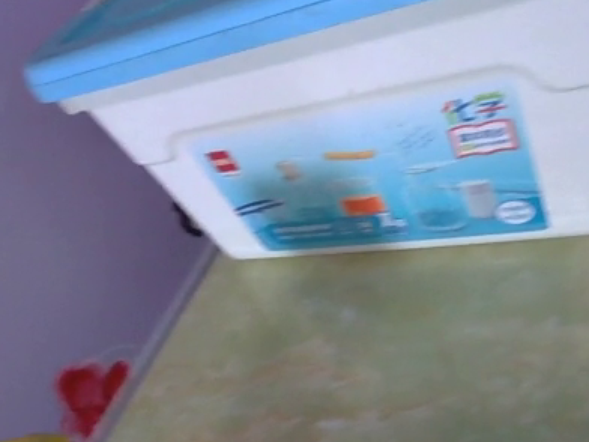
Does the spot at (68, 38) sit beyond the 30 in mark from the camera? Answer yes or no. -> no
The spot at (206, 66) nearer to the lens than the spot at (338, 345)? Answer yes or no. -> yes
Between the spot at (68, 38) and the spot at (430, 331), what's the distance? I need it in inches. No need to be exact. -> 10
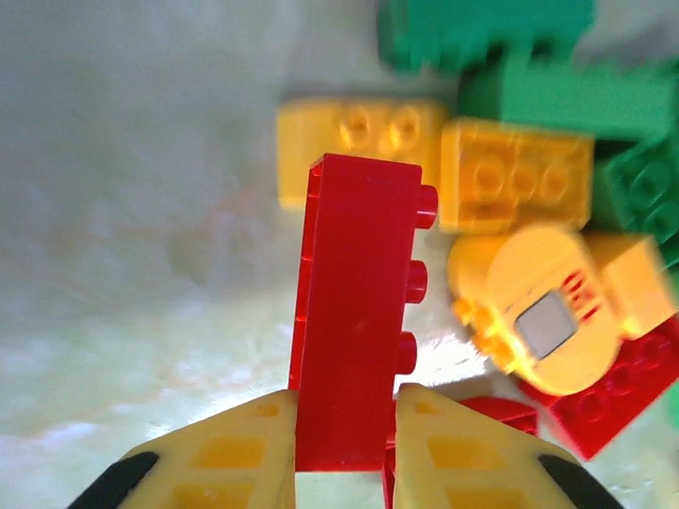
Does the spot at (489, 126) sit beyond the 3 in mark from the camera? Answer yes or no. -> yes
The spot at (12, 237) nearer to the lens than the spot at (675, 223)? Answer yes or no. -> yes
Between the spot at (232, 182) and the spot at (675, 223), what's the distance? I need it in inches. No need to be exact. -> 6
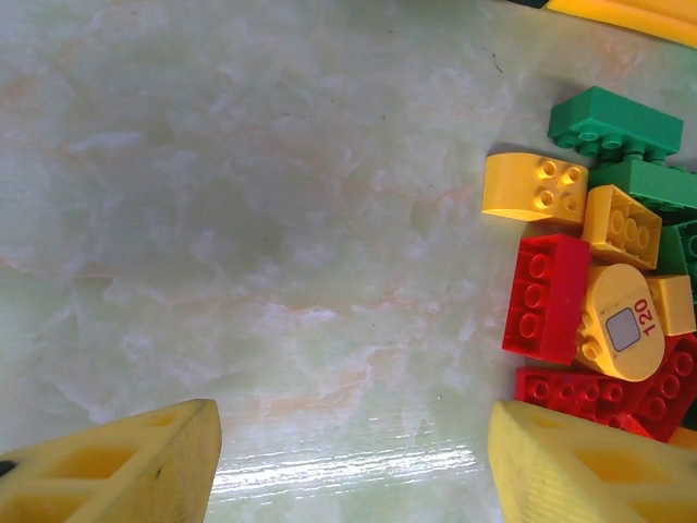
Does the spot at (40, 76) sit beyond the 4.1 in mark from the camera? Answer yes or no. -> yes
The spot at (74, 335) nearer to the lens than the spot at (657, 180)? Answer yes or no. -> yes
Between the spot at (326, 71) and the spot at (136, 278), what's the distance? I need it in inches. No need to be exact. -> 5
